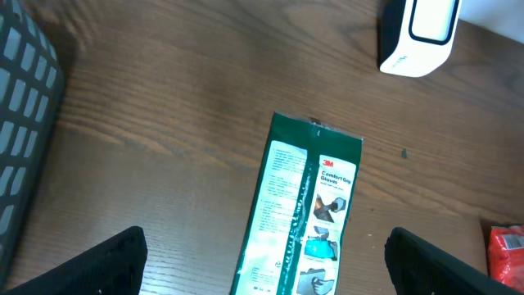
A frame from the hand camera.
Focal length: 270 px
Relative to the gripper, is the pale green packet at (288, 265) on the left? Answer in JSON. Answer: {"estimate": false}
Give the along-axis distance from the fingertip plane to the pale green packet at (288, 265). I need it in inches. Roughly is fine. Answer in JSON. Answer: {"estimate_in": 7}
